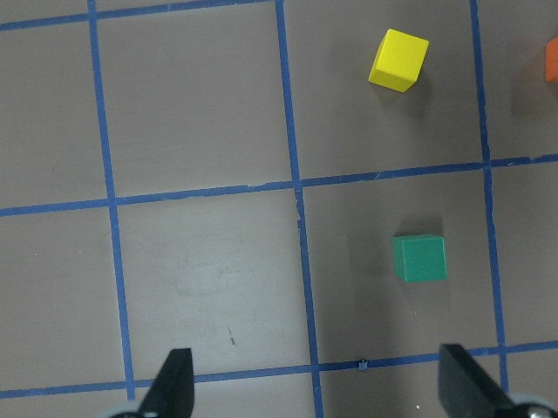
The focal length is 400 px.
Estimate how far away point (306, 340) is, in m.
0.520
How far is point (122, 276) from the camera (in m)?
0.522
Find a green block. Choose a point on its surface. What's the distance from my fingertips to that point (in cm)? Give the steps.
Where the fingertips would meet: pixel (312, 355), depth ≈ 16.0 cm
Green block: pixel (419, 254), depth ≈ 46.4 cm
Ahead = object depth - fingertip depth = 46.4 - 16.0 = 30.4 cm
Right of the fingertips ≈ 14.6 cm
Down from the fingertips ≈ -0.7 cm
Distance = √(ahead² + right² + down²) = √(30.4² + 14.6² + (-0.7)²) = 33.7 cm
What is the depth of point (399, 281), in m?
0.516
